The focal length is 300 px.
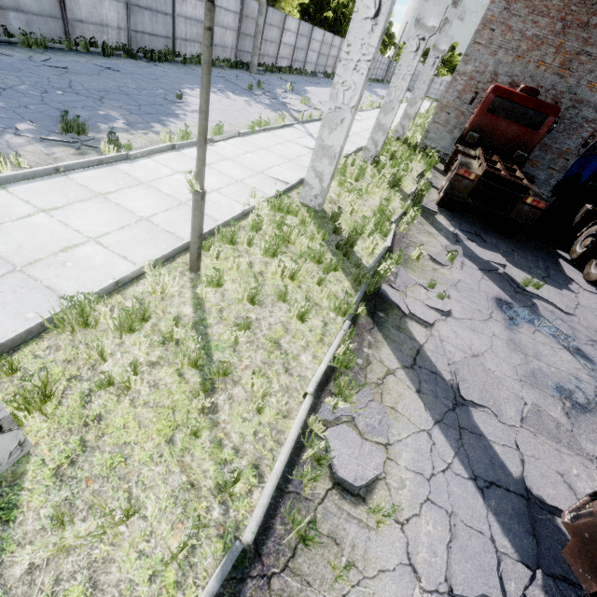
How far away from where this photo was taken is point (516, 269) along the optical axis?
817 centimetres

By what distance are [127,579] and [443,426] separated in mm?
3534

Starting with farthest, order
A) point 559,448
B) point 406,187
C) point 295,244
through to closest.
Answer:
point 406,187, point 295,244, point 559,448

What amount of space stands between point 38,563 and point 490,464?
14.5 feet

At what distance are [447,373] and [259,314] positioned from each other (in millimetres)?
2979

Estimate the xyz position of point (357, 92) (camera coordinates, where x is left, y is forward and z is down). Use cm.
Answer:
(-117, 591, -407)

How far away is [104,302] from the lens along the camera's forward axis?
379cm

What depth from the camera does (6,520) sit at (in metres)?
2.19

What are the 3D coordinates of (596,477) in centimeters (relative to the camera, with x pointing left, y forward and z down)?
(-388, 388, 232)

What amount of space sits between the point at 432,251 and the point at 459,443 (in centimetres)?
514

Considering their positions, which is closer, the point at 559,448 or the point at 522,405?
the point at 559,448

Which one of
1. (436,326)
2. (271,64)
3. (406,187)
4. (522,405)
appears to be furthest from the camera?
(271,64)

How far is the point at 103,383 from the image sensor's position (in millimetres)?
2949

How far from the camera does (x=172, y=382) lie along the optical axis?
3270mm

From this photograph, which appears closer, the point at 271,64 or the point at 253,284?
the point at 253,284

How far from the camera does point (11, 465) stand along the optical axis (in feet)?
7.92

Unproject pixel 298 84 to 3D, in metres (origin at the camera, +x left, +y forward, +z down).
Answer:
(0.04, 23.56, -16.90)

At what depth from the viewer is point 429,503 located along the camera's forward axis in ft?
10.1

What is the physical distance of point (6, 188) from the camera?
4.86 metres

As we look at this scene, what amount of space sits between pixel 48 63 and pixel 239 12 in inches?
598

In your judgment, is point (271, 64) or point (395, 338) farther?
point (271, 64)

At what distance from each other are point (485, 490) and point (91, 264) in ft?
18.8

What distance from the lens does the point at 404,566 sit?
8.65ft
